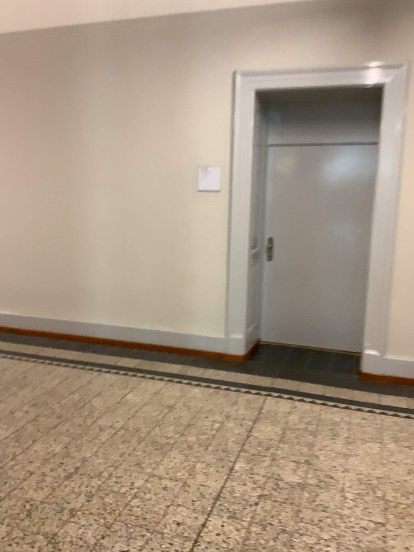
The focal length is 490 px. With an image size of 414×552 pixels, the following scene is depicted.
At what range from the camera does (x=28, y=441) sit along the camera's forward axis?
2.94m

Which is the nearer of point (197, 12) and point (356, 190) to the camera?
point (197, 12)

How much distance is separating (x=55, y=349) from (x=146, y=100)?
2.41 meters

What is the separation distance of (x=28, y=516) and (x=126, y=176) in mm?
3074

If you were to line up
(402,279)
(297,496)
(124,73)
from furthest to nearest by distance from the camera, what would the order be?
(124,73) > (402,279) > (297,496)

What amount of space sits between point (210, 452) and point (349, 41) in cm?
318

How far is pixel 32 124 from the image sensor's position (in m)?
4.79

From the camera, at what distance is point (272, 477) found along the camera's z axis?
103 inches

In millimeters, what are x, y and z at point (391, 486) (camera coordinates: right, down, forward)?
(962, 1102, 2573)

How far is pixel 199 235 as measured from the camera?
443 cm

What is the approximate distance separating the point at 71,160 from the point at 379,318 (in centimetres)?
317

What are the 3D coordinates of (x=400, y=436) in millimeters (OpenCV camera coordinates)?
(1210, 1006, 3080)

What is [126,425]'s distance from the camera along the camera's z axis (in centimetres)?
316

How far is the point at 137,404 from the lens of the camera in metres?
3.46

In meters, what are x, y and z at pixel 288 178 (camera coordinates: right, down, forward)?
(0.78, -0.94, 4.70)

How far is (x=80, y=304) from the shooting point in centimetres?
495

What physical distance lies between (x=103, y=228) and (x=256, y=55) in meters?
2.09

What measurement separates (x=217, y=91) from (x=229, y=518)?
3289 millimetres

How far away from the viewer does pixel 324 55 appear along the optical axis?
3.84m

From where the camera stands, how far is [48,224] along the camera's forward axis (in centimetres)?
492

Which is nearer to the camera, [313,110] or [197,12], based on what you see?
[197,12]

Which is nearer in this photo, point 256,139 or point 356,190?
point 256,139

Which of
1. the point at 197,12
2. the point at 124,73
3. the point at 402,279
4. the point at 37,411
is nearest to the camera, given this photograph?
the point at 37,411
